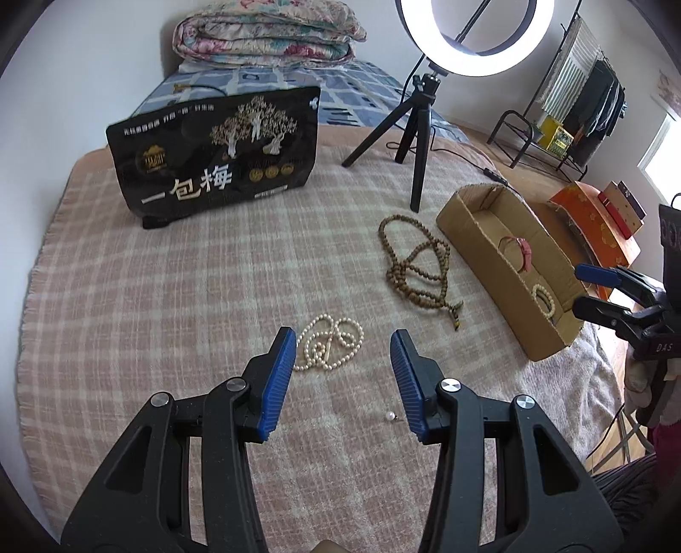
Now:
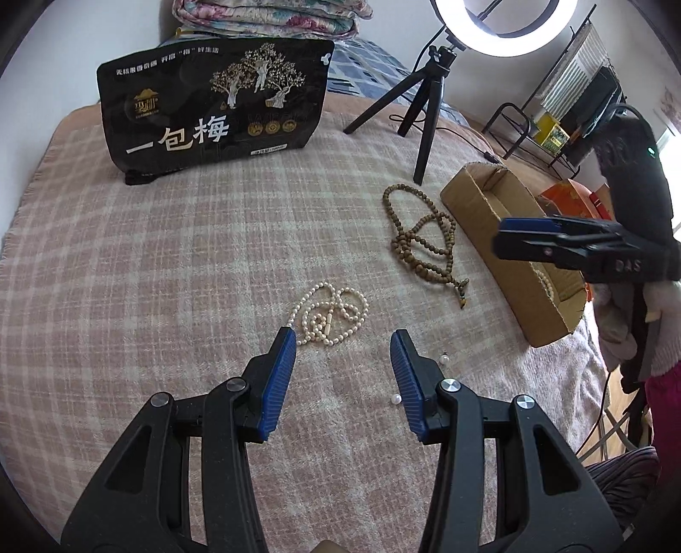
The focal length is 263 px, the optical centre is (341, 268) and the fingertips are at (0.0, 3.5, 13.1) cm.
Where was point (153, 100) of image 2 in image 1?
[161, 155]
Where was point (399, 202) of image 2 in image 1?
[395, 233]
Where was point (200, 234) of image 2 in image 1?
[213, 275]
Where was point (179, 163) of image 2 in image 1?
[190, 209]
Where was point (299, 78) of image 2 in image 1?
[292, 124]
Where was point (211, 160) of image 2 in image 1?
[219, 205]
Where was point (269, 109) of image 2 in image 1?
[267, 156]
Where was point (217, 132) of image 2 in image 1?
[222, 180]
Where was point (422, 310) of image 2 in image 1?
[416, 334]
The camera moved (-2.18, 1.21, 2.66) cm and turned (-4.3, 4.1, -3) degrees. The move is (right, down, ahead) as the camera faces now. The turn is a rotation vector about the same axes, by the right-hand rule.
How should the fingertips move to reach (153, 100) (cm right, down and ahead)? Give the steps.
Same point in image 1: (161, 155)
Lens distortion: too large to triangulate
Depth by eye ≈ 15.2 cm
Right of the camera ≈ -16.8 cm
Down from the camera ≈ -15.0 cm
From the fingertips = (right, down, depth) − fingertips = (-16.8, -15.0, 15.2) − (0.0, 3.5, 13.1) = (-16.8, -18.5, 2.1) cm
Is that point where the fingertips would close? no
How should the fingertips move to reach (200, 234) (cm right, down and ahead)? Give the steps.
Same point in image 1: (213, 275)
Lens distortion: too large to triangulate
Depth by eye ≈ 20.7 cm
Right of the camera ≈ -12.4 cm
Down from the camera ≈ -3.0 cm
From the fingertips = (right, down, depth) − fingertips = (-12.4, -3.0, 20.7) − (0.0, 3.5, 13.1) = (-12.4, -6.5, 7.6) cm
Is that point where the fingertips would close? no
